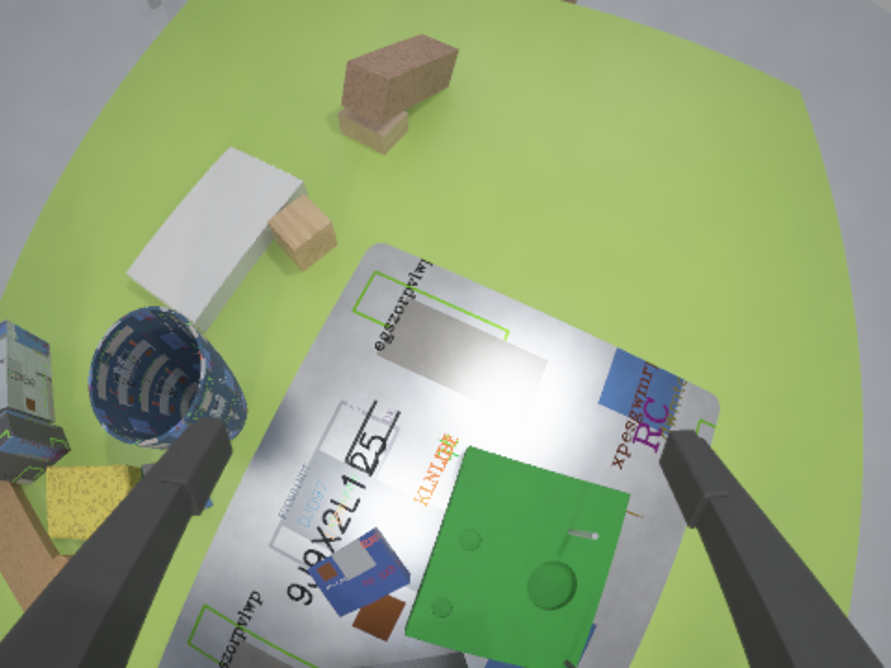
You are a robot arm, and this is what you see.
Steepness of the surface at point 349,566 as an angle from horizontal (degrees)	34
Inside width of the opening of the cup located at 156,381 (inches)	3.2
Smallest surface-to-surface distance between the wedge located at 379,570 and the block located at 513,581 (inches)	0.4
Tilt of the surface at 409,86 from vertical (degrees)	0
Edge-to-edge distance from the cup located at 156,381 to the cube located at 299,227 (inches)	4.1
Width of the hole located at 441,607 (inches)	0.6
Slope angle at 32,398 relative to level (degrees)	90
